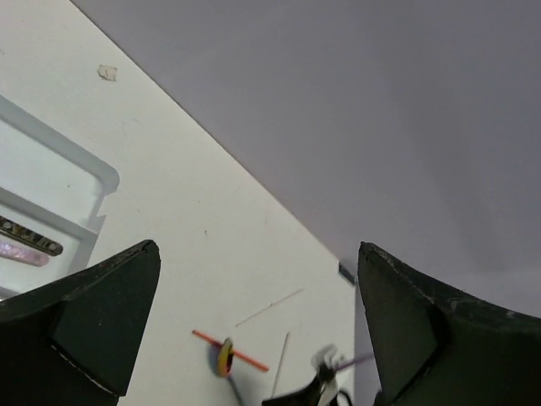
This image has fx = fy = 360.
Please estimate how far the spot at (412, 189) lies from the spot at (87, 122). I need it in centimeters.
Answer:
55.4 centimeters
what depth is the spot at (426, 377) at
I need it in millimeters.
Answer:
82 millimeters
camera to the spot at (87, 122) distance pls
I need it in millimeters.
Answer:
438 millimeters
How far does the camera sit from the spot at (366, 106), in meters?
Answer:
0.533 meters
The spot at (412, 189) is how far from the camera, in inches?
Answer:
26.7 inches
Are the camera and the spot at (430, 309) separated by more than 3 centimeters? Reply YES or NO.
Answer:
YES
